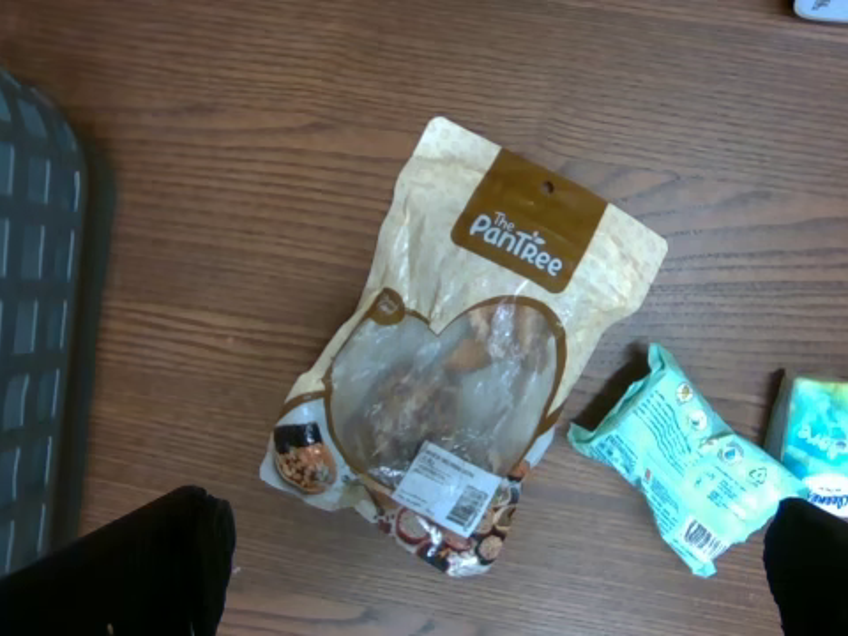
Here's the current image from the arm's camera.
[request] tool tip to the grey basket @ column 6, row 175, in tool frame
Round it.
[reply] 21 cm left, 2 cm up and 18 cm forward.
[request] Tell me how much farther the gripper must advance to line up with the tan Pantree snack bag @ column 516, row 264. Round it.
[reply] Something like 22 cm.
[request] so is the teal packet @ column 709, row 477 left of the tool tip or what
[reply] no
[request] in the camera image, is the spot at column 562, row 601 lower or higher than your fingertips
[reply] In the camera image, the spot at column 562, row 601 appears lower than the fingertips.
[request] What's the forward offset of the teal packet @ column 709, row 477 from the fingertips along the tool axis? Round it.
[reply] 17 cm from the fingertips.
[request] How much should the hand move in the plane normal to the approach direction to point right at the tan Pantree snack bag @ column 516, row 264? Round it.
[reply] Move the gripper 1 cm right and 4 cm down.
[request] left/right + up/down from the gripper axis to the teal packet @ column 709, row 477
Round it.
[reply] The sideways and vertical offset from the gripper's axis to the teal packet @ column 709, row 477 is 12 cm right and 14 cm down.
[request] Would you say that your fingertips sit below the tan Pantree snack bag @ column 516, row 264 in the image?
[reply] Yes.
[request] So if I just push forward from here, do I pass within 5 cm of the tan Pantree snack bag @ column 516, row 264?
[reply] yes
